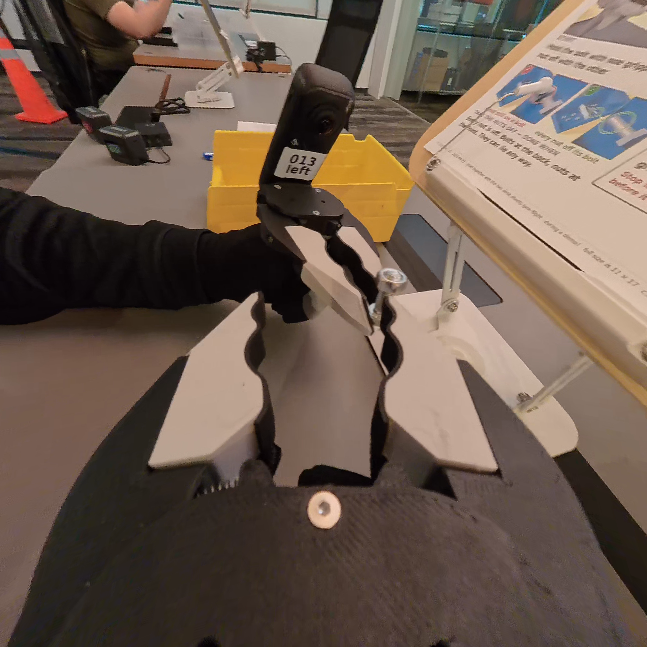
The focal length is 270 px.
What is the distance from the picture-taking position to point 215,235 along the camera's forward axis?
0.292m

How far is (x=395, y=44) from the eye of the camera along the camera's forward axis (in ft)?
12.783

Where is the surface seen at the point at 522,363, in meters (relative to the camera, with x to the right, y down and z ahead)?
(0.234, 0.047, 0.319)

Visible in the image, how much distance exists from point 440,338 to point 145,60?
1.891 m

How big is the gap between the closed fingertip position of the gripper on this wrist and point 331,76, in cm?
15.6

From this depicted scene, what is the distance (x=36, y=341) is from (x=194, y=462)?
360 millimetres

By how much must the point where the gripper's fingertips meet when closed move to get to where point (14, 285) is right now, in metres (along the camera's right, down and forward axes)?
(-0.313, -0.024, 0.122)

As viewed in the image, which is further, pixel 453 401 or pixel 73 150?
pixel 73 150

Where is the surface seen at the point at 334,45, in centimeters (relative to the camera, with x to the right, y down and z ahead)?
(5.2, -137.3, 134.2)

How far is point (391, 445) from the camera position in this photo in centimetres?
7.1

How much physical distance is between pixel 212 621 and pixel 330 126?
252 mm

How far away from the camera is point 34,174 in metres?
1.918

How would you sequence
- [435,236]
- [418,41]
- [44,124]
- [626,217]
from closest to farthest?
1. [626,217]
2. [435,236]
3. [44,124]
4. [418,41]

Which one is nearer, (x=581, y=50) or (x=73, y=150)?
(x=581, y=50)

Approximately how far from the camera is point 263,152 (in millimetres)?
489

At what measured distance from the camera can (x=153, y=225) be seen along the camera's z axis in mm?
295

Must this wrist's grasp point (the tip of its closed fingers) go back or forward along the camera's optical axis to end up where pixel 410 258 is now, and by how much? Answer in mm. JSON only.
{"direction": "forward", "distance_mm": 292}

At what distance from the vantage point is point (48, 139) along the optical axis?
2.302 meters

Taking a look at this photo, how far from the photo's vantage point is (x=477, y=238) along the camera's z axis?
0.658 feet

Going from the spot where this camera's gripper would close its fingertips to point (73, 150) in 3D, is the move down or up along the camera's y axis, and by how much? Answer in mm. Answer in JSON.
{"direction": "up", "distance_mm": 382}

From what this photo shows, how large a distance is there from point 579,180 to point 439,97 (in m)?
5.889

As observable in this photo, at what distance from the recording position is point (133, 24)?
1.395 metres

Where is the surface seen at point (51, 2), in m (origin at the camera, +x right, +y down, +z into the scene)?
(-1.302, -1.536, 1.299)

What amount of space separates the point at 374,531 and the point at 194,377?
0.207ft

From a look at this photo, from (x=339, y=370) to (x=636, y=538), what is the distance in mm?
276

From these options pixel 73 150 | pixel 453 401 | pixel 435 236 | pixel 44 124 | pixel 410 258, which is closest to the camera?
pixel 453 401

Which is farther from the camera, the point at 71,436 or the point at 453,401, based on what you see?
the point at 71,436
